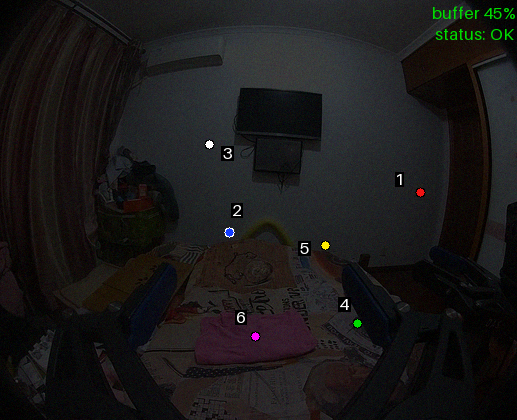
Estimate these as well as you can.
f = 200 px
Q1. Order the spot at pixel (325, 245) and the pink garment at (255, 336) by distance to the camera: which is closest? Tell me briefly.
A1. That would be the pink garment at (255, 336).

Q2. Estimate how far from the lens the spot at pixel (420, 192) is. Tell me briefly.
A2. It's 1.66m away.

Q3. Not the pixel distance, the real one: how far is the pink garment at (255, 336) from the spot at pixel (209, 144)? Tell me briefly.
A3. It comes to 1.61m.

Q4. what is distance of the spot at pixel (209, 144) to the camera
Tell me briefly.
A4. Around 1.68m.

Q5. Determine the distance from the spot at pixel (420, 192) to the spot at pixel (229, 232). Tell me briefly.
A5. Estimated: 2.09m.

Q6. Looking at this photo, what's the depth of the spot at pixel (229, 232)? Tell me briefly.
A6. I'd say 1.80m.

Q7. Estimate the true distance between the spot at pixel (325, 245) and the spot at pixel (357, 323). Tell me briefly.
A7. Close to 1.39m.

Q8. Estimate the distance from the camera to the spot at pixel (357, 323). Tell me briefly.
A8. Roughly 0.45m from the viewpoint.

